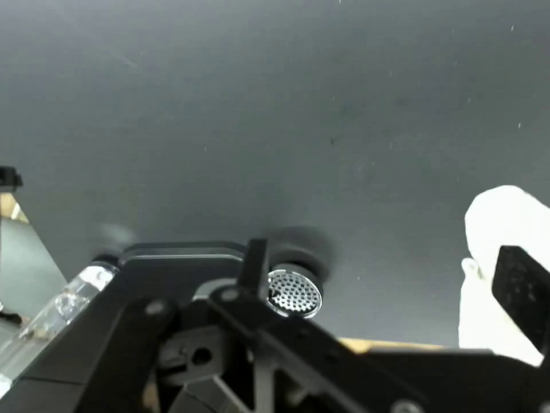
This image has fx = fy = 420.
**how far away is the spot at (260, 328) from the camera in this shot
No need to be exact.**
4 inches

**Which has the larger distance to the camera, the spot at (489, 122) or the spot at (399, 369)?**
the spot at (489, 122)

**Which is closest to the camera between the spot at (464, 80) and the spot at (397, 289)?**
the spot at (464, 80)

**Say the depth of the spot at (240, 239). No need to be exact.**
24 inches

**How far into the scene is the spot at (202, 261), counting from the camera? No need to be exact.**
25 inches

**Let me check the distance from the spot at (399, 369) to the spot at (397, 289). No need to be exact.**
20 inches

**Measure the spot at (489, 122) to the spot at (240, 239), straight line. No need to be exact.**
14 inches

